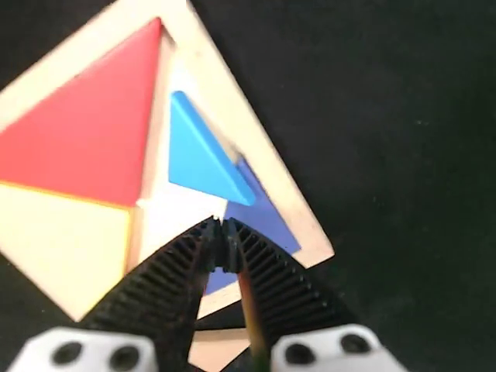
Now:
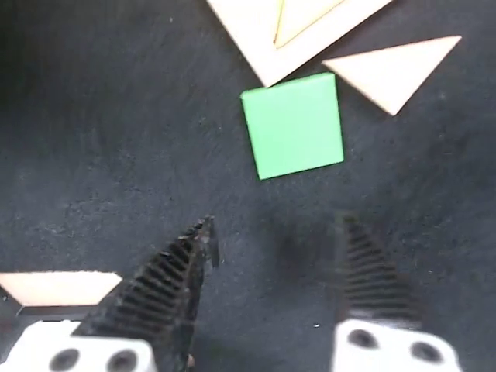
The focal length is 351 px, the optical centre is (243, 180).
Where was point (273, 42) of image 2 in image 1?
hidden
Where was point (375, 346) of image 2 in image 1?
on the gripper
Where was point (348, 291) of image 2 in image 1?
on the gripper
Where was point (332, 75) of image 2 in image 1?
hidden
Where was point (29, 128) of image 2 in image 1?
out of view
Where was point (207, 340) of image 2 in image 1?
out of view
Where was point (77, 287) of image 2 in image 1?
out of view
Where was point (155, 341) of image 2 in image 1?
on the gripper
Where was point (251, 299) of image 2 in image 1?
out of view
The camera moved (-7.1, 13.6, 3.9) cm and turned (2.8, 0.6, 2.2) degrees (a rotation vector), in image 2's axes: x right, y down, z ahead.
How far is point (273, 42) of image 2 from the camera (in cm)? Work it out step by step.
In image 1: hidden, so can't triangulate
Depth ≈ 13.6 cm
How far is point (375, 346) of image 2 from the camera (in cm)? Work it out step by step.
In image 1: it moves with the camera, so can't triangulate
Depth ≈ 7.5 cm
